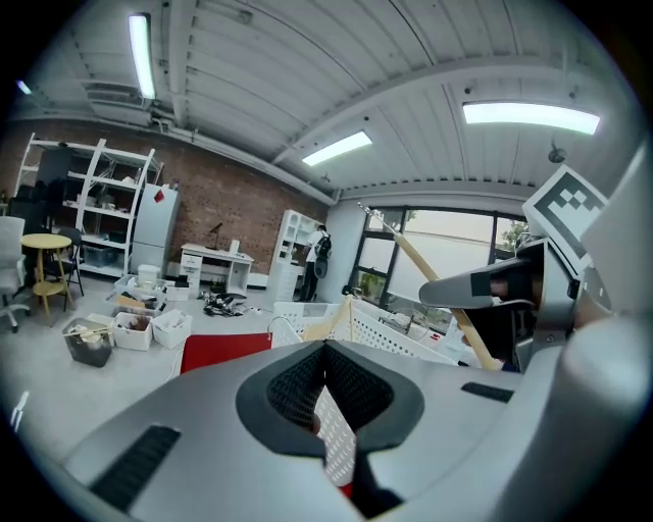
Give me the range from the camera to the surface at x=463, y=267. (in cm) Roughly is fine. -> Approximately 208 centimetres.
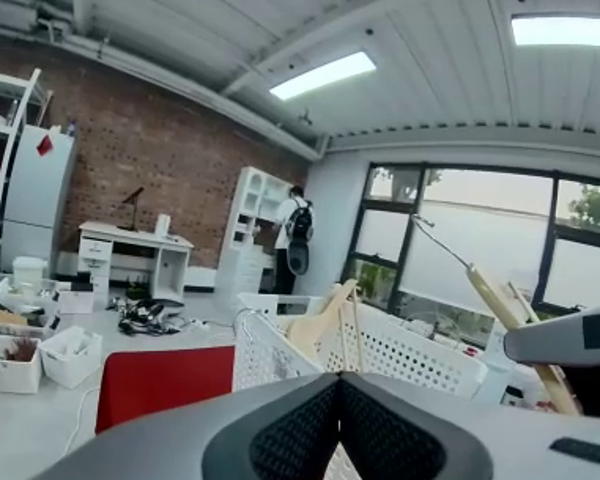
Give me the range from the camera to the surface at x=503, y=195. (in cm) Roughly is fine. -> Approximately 226 centimetres.
